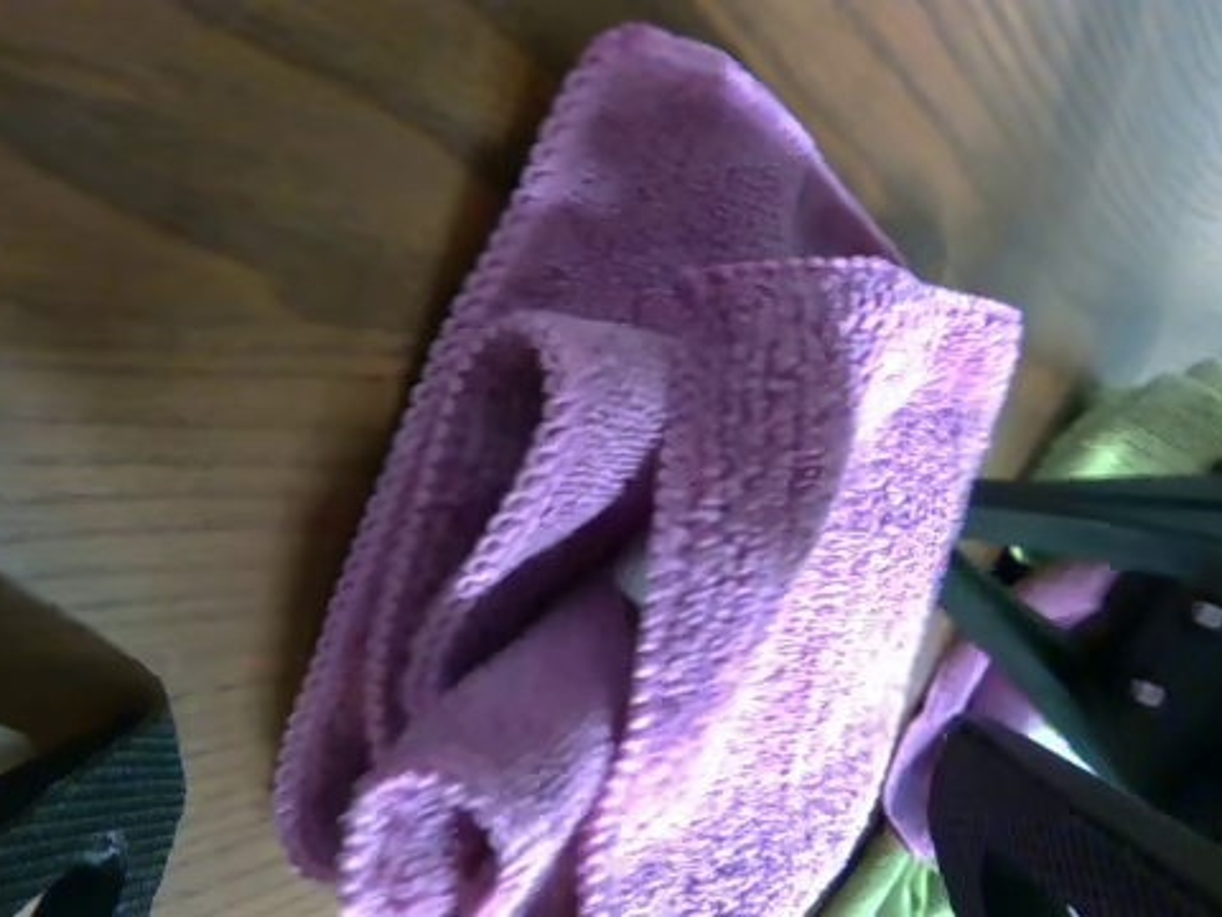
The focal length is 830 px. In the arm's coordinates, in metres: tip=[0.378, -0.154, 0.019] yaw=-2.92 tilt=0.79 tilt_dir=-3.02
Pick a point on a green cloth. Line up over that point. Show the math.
Green cloth: pixel (1177, 424)
Where the gripper would land: (539, 752)
Gap right in the picture ≈ 0.360 m
Gap up in the picture ≈ -0.080 m (measured parallel to the ground, though from here the point appears above the landing spot)
Picture right, in the arm's axes = (cos(yaw), sin(yaw)) = (cos(-2.92), sin(-2.92)) = (-0.976, -0.220)
Picture up, in the arm's axes = (-sin(yaw), cos(yaw)) = (0.220, -0.976)
Move = gap right × picture right + gap up × picture up = 0.360 × (-0.976, -0.220) + (-0.080) × (0.220, -0.976) = (-0.369, -0.001) m
Target = tip + move = (0.378, -0.154) + (-0.369, -0.001) = (0.009, -0.155) m
Length of the move = √((-0.369)² + (-0.001)²) = 0.369 m
Lined up before moving (within 0.02 m)? 0.369 ≥ 0.02, so no
